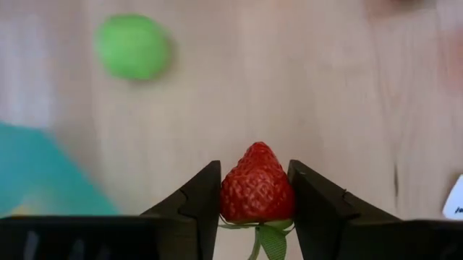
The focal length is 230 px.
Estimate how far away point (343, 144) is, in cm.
16.1
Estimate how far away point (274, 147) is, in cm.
16.9
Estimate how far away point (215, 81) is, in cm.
18.3
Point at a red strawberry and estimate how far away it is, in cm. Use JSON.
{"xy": [256, 191], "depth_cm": 7.9}
